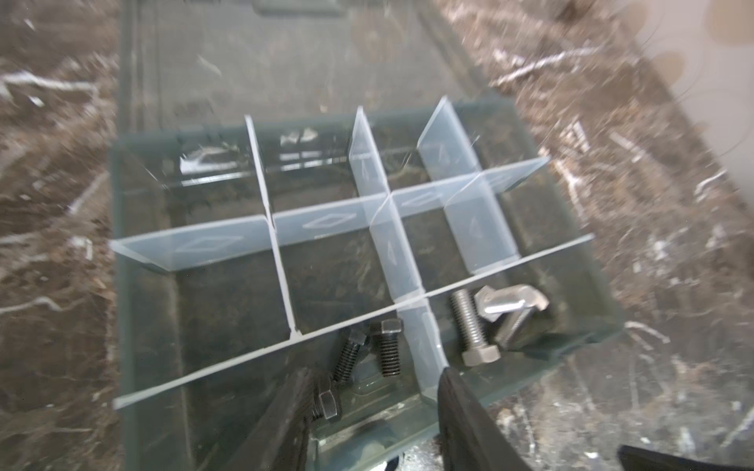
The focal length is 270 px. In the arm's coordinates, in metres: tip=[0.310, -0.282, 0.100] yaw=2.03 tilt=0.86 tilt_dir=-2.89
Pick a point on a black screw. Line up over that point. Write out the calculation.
Black screw: at (357, 337)
Where the gripper would land: (340, 369)
Error right in the image ≈ 0.010 m
Error up in the image ≈ 0.018 m
Image right, in the arm's axes = (cos(yaw), sin(yaw)) = (cos(2.03), sin(2.03)) = (-0.443, 0.896)
Image up, in the arm's axes = (-sin(yaw), cos(yaw)) = (-0.896, -0.443)
Move = error right * image right + error up * image up = 0.010 * (-0.443, 0.896) + 0.018 * (-0.896, -0.443) = (-0.021, 0.001) m
New position = tip + move = (0.310, -0.282) + (-0.021, 0.001) = (0.289, -0.281) m
Distance to move = sqrt((-0.021)^2 + 0.001^2) = 0.021 m
Lined up before moving (within 0.02 m)? 0.021 >= 0.02, so no
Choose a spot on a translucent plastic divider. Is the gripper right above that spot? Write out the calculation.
Translucent plastic divider: at (184, 247)
Where the gripper would land: (340, 369)
Error right in the image ≈ -0.094 m
Error up in the image ≈ 0.062 m
Image right, in the arm's axes = (cos(yaw), sin(yaw)) = (cos(2.03), sin(2.03)) = (-0.443, 0.896)
Image up, in the arm's axes = (-sin(yaw), cos(yaw)) = (-0.896, -0.443)
Move = error right * image right + error up * image up = -0.094 * (-0.443, 0.896) + 0.062 * (-0.896, -0.443) = (-0.014, -0.112) m
New position = tip + move = (0.310, -0.282) + (-0.014, -0.112) = (0.296, -0.394) m
Distance to move = sqrt((-0.014)^2 + (-0.112)^2) = 0.113 m
Lined up (within 0.02 m)? 0.113 >= 0.02, so no
